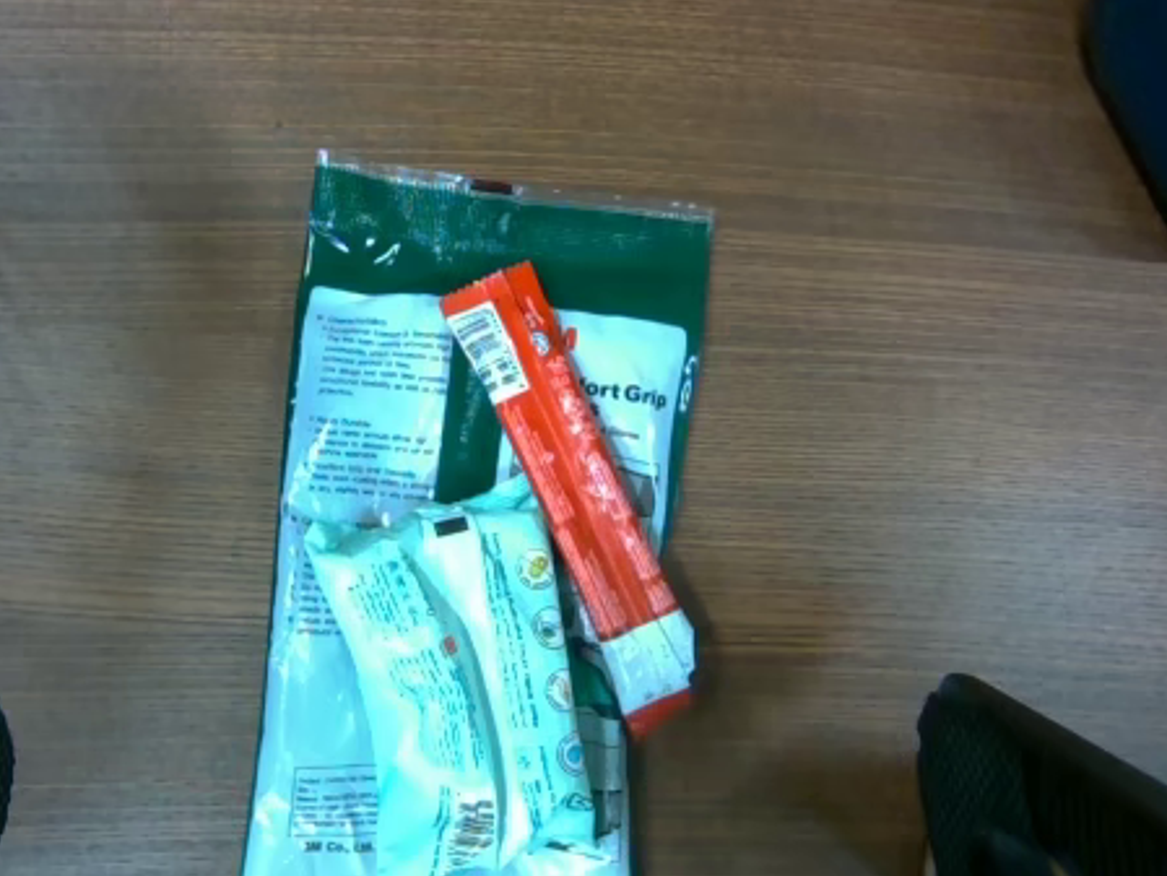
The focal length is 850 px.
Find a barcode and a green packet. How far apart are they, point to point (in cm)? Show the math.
Barcode: at (476, 326), depth ≈ 27.4 cm
Green packet: at (396, 445), depth ≈ 28.2 cm
Difference across the image ≈ 4.7 cm
Depth difference = 28.2 − 27.4 = 0.8 cm
Straight-line distance = √(difference across the image² + depth difference²) = √(4.7² + 0.8²) = 4.8 cm
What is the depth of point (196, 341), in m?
0.293
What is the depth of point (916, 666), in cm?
30.6
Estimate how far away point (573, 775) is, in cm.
25.4
